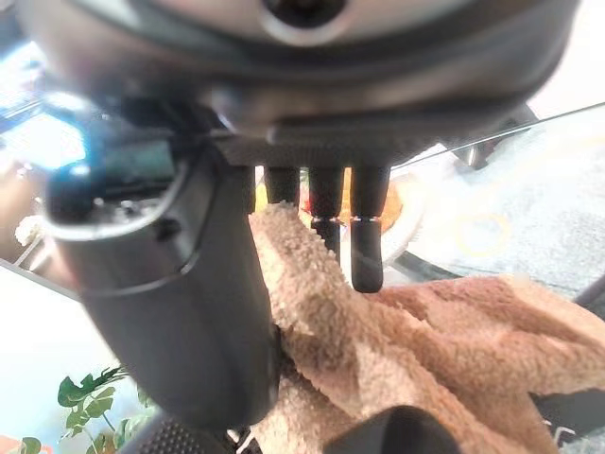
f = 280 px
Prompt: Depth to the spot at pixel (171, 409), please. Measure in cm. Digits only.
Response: 6.7

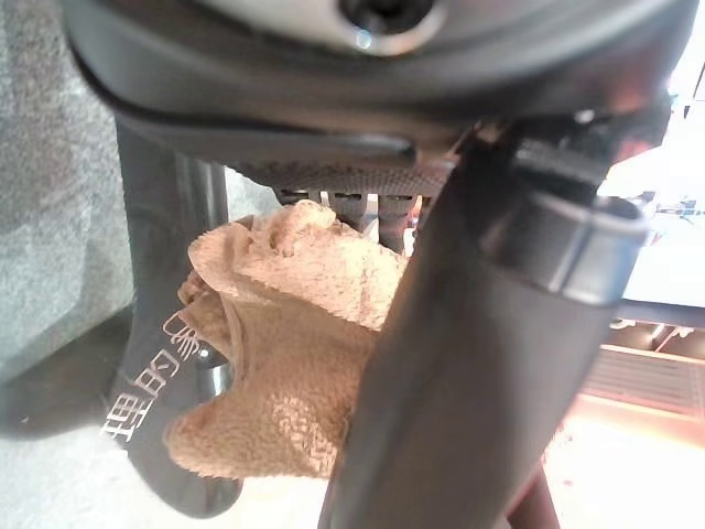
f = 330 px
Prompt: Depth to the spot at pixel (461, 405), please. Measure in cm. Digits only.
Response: 6.3

